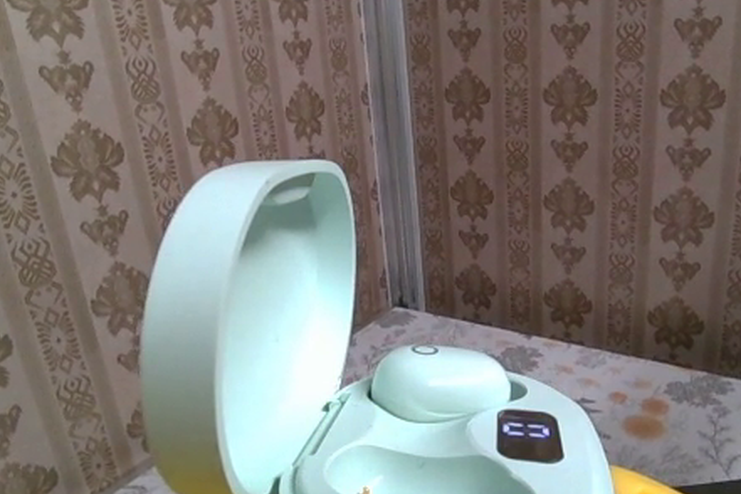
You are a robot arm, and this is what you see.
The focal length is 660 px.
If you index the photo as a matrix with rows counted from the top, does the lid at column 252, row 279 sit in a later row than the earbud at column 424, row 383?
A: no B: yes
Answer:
A
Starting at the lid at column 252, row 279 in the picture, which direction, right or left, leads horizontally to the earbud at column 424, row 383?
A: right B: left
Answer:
A
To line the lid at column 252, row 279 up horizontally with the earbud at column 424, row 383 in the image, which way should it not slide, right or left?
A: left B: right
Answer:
A
